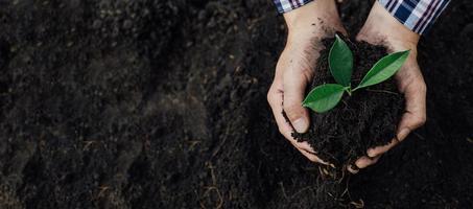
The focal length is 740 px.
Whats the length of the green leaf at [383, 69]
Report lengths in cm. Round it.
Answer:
7cm
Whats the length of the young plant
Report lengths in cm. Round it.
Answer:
12cm
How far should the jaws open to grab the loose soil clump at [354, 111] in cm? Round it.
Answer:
10cm
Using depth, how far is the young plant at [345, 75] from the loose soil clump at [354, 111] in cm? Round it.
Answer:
4cm
